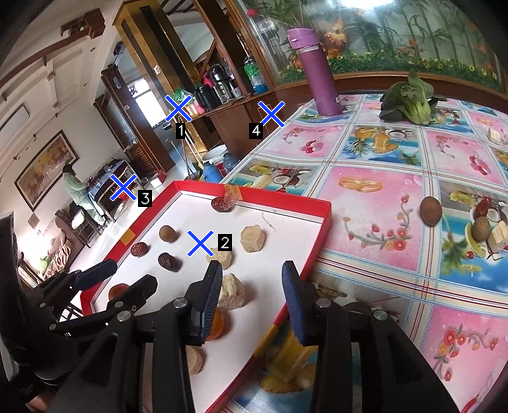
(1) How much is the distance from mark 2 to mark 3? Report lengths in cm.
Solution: Just about 413.6 centimetres.
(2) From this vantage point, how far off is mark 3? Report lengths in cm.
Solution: I'd estimate 339.2 centimetres.
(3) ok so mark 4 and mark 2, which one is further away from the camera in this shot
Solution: My answer is mark 4.
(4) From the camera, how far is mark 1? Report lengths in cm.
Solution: The camera is 165.1 centimetres from mark 1.
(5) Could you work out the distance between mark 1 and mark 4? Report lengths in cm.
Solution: That's roughly 99.6 centimetres.
